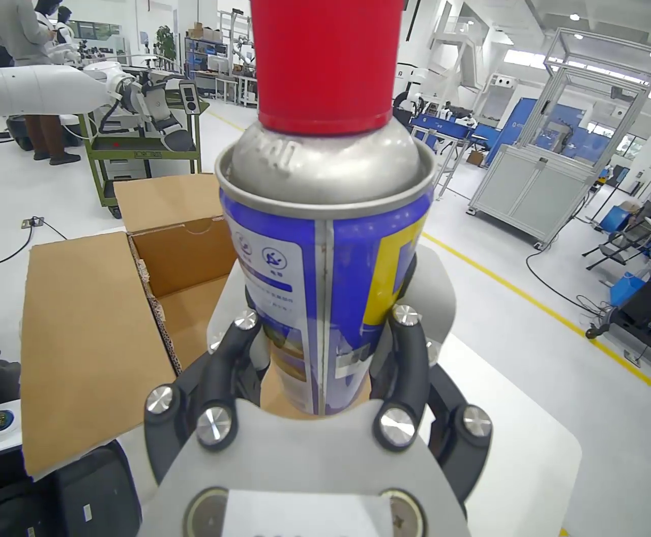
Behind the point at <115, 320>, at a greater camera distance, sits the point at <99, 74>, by 17 cm.
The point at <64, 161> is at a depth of 195 cm.
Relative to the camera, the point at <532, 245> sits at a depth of 253 cm.
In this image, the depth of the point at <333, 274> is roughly 6 cm.
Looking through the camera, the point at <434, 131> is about 277 cm away.
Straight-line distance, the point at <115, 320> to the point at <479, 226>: 316 cm.
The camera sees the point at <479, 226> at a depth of 265 cm.
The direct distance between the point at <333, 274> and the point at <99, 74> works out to 67 cm.
